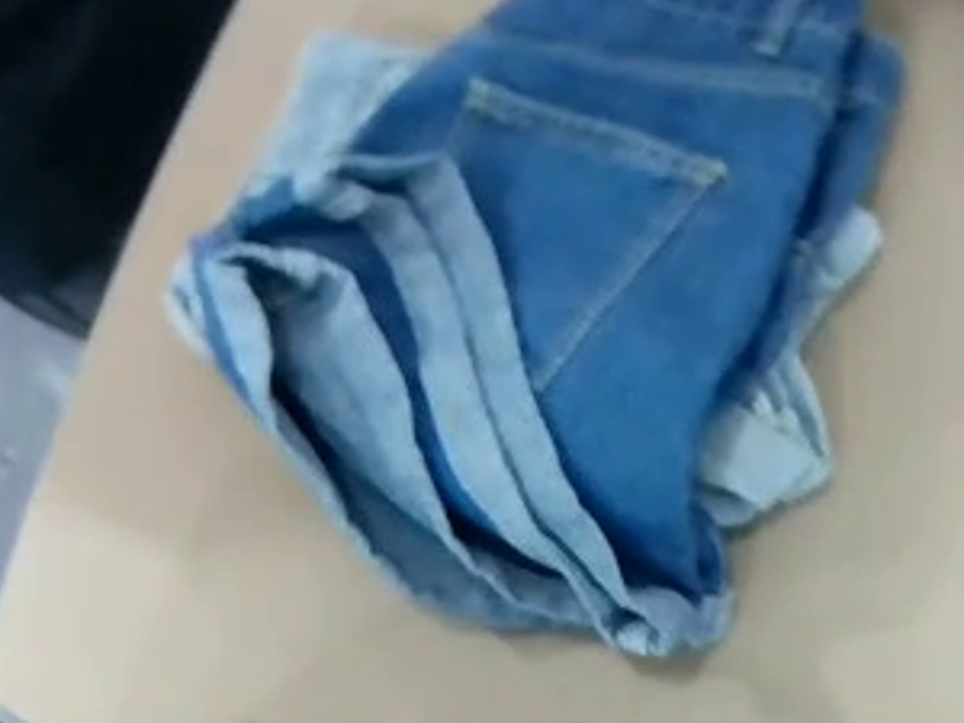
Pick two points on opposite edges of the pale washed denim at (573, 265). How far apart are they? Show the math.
True size ≈ 19.6 cm
Edge pixels: (312, 180), (798, 339)
Size in pixels = √((798 − 312)² + (339 − 180)²) = 511 px
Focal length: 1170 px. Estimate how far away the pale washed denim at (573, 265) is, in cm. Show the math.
Distance = focal length × true size / size in pixels = 1170 × 19.6 / 511 = 44.9 cm
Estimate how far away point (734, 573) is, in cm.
46.1
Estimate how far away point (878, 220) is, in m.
0.475
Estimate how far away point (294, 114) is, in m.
0.538
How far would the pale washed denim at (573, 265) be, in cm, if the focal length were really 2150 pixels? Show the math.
Distance = focal length × true size / size in pixels = 2150 × 19.6 / 511 = 82.5 cm
